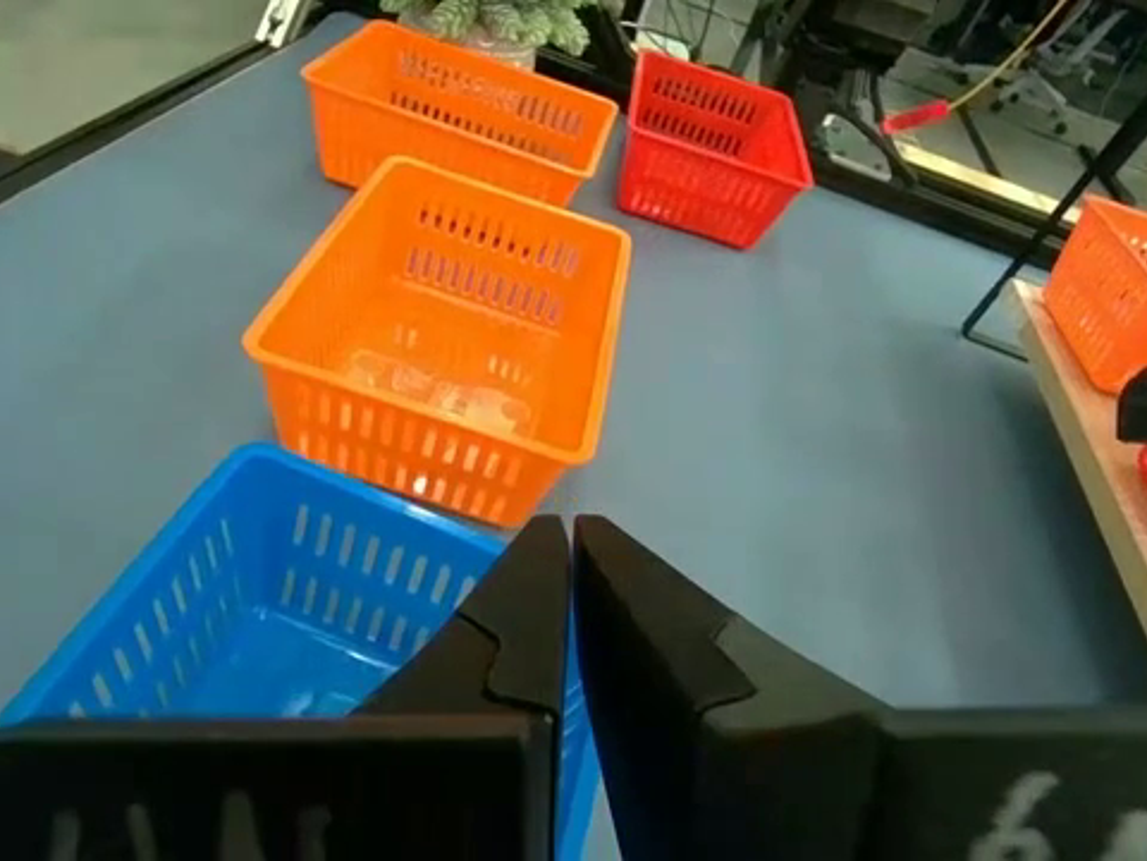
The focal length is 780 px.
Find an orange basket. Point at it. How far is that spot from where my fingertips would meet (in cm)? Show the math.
Where the fingertips would meet: pixel (587, 558), depth ≈ 10.9 cm
Orange basket: pixel (433, 333), depth ≈ 34.5 cm
Ahead = object depth - fingertip depth = 34.5 - 10.9 = 23.6 cm
Right of the fingertips ≈ -4.5 cm
Down from the fingertips ≈ -5.9 cm
Straight-line distance = √(ahead² + right² + down²) = √(23.6² + (-4.5)² + (-5.9)²) = 24.7 cm
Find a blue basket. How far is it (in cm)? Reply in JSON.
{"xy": [302, 577], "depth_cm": 22.0}
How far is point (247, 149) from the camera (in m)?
0.42
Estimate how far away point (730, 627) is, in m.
0.07
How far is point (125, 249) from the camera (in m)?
0.34
